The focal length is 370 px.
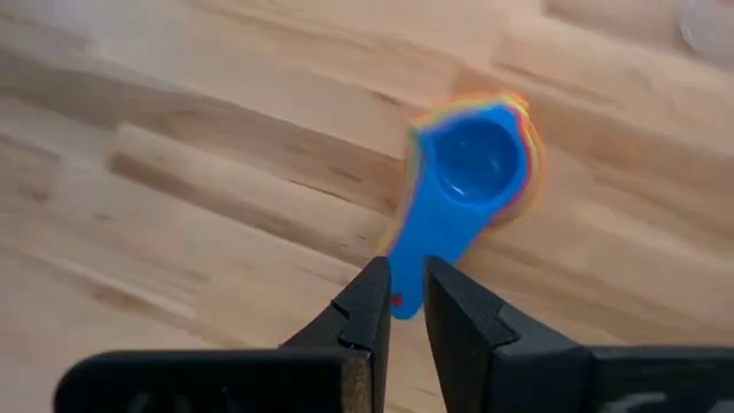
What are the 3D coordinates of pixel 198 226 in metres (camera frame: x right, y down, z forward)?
(-0.143, 0.015, 0.303)

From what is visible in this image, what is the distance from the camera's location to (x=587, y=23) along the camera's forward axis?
0.902 ft

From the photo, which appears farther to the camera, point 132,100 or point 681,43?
point 132,100

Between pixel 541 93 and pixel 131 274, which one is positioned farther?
pixel 131 274

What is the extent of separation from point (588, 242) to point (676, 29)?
0.17m

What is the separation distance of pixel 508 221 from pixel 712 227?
0.14 metres

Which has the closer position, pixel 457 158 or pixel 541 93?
pixel 457 158

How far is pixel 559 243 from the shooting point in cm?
27.5

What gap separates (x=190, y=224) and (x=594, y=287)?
1.040 ft

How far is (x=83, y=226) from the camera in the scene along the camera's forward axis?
1.027 ft

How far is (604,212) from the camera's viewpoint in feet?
0.89

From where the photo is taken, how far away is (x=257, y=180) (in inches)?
11.75

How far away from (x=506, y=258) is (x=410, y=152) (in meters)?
0.12

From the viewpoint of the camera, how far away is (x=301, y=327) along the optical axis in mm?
294

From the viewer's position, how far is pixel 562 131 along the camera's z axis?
0.28 meters

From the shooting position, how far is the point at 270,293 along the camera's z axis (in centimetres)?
29.6

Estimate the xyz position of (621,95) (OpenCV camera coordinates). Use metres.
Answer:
(0.182, -0.082, 0.272)

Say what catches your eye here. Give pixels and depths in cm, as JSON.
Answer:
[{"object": "blue handle", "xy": [404, 258], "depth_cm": 21.6}]
